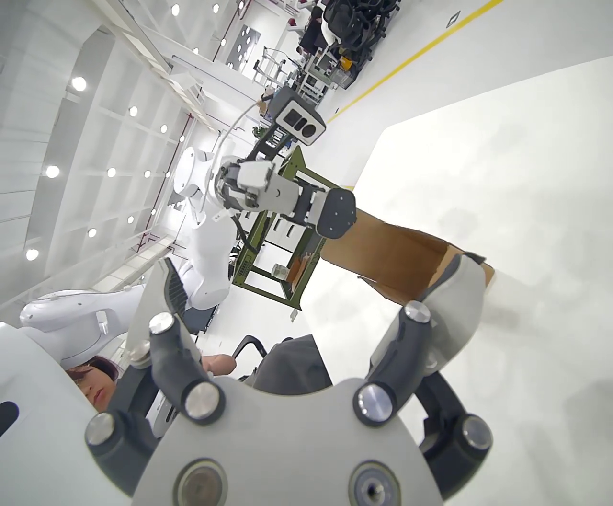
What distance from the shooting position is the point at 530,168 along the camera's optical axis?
0.842 feet

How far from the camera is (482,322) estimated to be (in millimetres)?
249

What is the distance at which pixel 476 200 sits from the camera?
0.313m

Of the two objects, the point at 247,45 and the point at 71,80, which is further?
the point at 247,45

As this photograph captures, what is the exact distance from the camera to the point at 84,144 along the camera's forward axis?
385.2 cm

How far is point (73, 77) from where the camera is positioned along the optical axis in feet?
10.906

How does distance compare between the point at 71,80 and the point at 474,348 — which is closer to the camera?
the point at 474,348

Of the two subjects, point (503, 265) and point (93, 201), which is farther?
point (93, 201)

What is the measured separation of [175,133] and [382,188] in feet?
23.414

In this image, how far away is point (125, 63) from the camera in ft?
13.058

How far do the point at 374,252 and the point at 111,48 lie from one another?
5.931 metres

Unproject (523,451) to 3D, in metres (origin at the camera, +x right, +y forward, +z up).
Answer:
(0.197, 0.169, -0.184)

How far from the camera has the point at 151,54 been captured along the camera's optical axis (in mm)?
3855

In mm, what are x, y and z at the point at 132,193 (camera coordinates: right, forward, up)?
(-4139, 5417, 1223)

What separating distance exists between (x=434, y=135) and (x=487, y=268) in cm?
31.6

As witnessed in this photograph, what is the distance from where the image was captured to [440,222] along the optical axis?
1.169ft

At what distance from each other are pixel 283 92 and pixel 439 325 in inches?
10.40

